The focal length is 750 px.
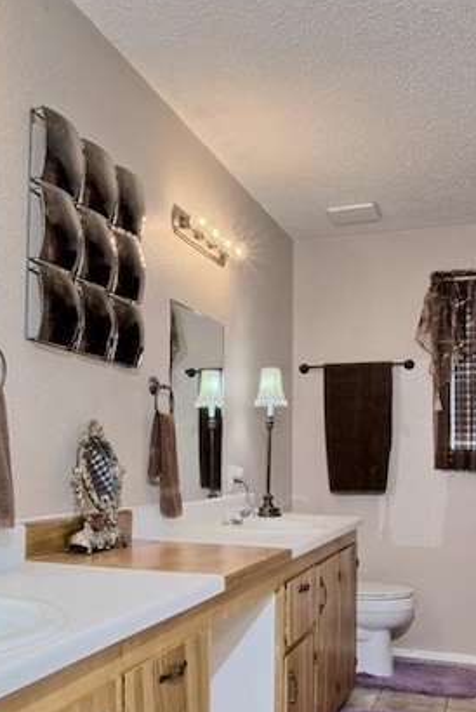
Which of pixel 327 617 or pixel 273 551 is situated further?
pixel 327 617

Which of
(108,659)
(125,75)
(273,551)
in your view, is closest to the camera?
(108,659)

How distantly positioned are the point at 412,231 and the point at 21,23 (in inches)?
111

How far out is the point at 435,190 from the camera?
3.81 metres

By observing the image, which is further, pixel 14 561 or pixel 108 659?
pixel 14 561

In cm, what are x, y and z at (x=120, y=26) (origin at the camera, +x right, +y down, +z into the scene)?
(-36, -95, 240)

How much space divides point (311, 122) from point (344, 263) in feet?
4.88

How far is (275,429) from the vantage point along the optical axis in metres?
4.07

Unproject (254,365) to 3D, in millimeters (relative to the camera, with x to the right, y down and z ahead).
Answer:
(72, 70, 3745)

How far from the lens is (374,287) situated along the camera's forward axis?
441cm

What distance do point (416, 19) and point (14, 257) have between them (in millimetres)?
1392

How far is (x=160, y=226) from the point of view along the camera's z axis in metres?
2.76

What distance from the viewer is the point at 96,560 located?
1833 mm

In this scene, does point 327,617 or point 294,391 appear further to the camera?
point 294,391

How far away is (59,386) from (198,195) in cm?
134

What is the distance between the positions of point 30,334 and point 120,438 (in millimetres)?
556

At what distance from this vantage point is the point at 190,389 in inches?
114

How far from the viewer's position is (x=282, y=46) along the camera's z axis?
255 cm

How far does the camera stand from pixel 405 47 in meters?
2.58

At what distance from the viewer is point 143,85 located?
269cm

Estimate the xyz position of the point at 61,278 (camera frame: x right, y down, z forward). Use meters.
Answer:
(-0.48, -0.20, 2.06)

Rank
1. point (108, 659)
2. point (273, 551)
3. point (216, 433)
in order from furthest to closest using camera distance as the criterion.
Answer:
point (216, 433) > point (273, 551) > point (108, 659)

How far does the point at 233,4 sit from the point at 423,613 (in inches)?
124
